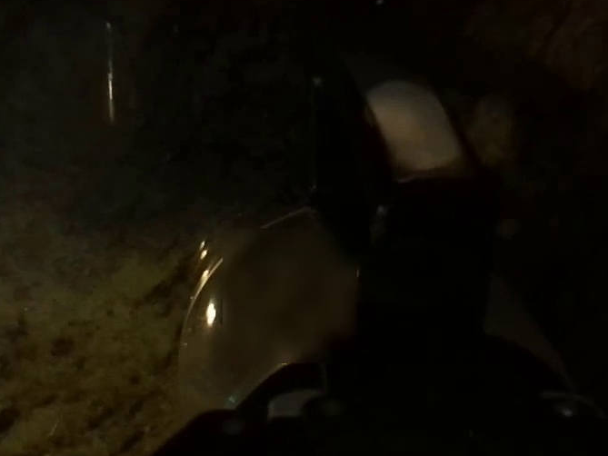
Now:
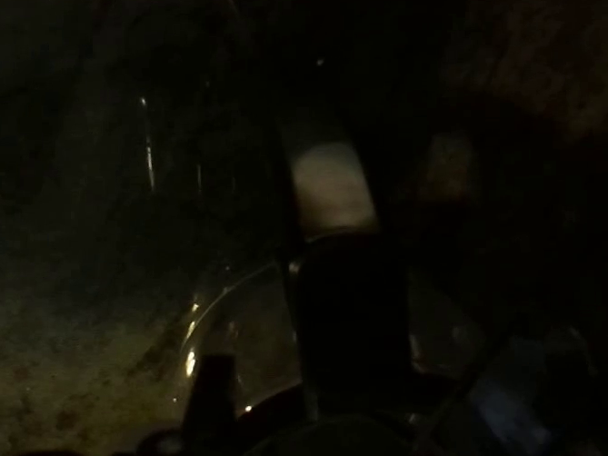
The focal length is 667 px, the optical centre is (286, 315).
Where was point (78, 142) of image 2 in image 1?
[113, 51]
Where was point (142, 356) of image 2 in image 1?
[151, 289]
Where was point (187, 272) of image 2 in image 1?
[210, 206]
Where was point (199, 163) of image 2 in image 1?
[238, 93]
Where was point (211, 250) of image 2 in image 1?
[237, 186]
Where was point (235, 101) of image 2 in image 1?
[286, 31]
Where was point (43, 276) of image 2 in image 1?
[56, 192]
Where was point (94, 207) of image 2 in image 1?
[122, 125]
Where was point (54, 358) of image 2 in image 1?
[57, 280]
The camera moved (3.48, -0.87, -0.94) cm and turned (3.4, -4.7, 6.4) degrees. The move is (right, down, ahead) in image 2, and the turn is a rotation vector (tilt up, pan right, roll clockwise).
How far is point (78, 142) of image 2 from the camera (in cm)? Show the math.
Match in image 1: (113, 51)
Lens distortion: small
With the camera's turn undone = (113, 51) rotated by (-3.4, 4.7, -6.4) degrees = (148, 117)
Disparity in x = 148 - 78 = 70 px
Pixels from centre = 148 - 286 = -138 px
Depth = (focal length * move right - pixels from centre * move ahead) / disparity = (667 * 3.48 - (-138) * (-0.94)) / 70 = (2321.16 - 129.72) / 70 = 2191.44 / 70 = 31.3 cm
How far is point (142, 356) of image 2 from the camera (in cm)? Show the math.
Match in image 1: (151, 289)
Lens distortion: small
With the camera's turn undone = (151, 289) rotated by (-3.4, 4.7, -6.4) degrees = (207, 341)
Disparity in x = 207 - 142 = 65 px
Pixels from centre = 207 - 286 = -79 px
Depth = (focal length * move right - pixels from centre * move ahead) / disparity = (667 * 3.48 - (-79) * (-0.94)) / 65 = (2321.16 - 74.26) / 65 = 2246.9 / 65 = 34.6 cm
